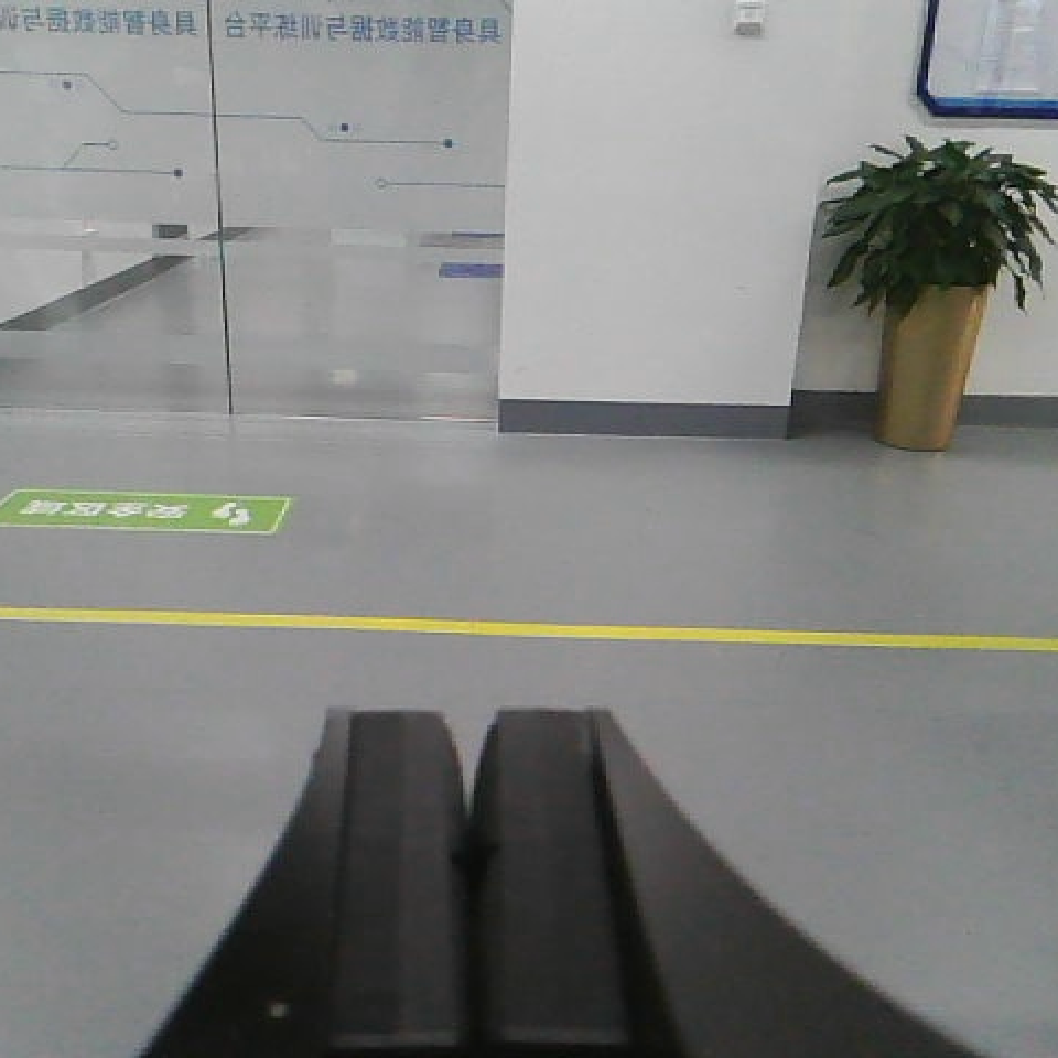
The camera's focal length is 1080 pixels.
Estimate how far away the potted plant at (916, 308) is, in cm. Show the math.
Actual size ≈ 92.4 cm
Edges: (883, 441), (958, 142)
Size in pixels = √((958 − 883)² + (441 − 142)²) = 308 px
Depth = focal length × actual size / size in pixels = 1080 × 92.4 / 308 = 324.0 cm
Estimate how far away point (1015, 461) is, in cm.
330.4
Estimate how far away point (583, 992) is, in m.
0.073
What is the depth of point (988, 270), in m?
3.194
